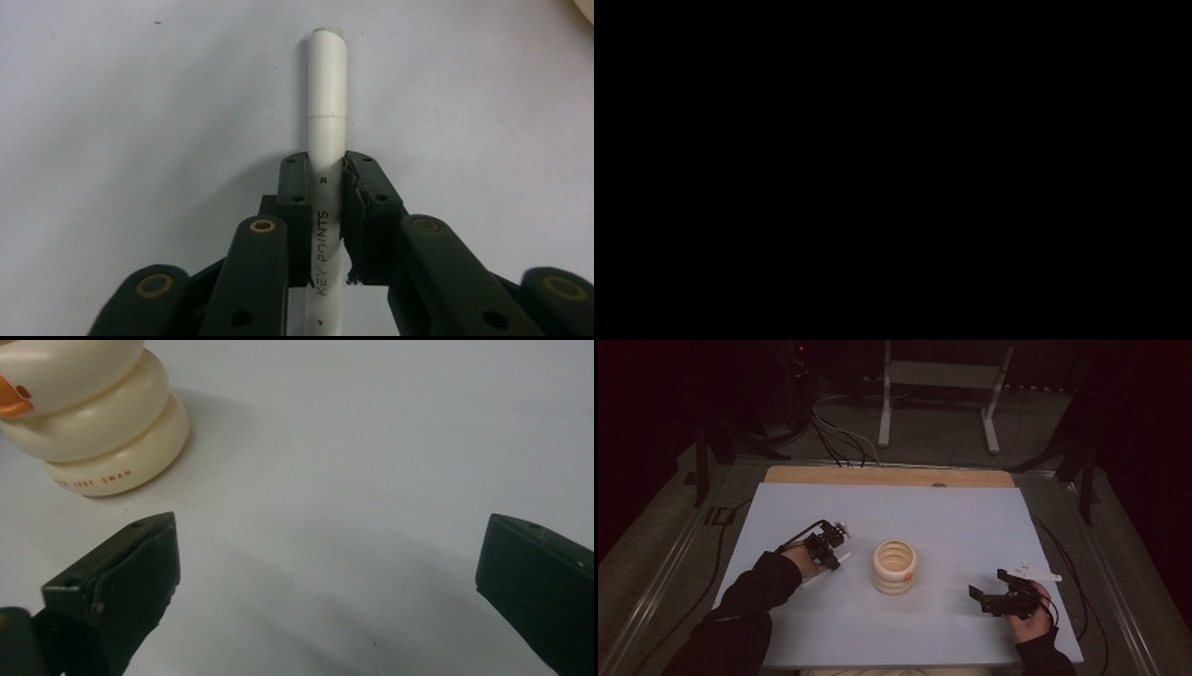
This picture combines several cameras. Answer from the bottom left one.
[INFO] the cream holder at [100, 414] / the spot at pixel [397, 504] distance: 17.1 cm.
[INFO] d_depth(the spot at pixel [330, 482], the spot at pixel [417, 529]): 2.9 cm.
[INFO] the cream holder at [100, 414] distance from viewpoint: 16.9 cm.
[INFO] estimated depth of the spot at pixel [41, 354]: 14.1 cm.
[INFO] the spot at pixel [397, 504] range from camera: 17.2 cm.
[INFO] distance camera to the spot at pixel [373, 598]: 14.3 cm.
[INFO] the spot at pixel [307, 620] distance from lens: 14.2 cm.
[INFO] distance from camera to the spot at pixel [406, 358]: 26.1 cm.
